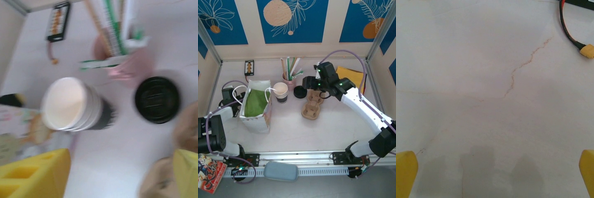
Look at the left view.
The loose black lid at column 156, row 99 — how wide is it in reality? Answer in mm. 90mm
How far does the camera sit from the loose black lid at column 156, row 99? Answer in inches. 12.7in
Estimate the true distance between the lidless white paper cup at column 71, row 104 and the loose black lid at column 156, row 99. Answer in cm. 16.3cm
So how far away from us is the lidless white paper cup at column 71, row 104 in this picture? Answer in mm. 279mm
